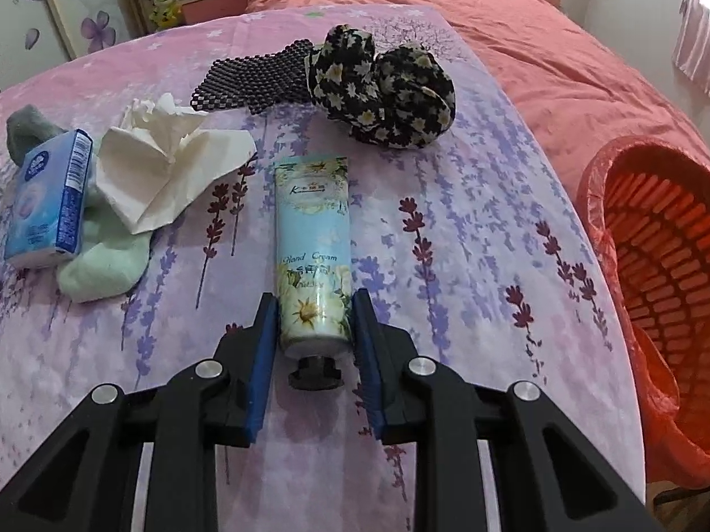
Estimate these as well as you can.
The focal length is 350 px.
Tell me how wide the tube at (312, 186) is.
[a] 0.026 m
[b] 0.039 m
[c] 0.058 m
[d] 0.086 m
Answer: a
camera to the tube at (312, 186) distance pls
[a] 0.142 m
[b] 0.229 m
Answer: a
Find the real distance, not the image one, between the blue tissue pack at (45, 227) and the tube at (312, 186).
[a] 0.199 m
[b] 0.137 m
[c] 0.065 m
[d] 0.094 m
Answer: b
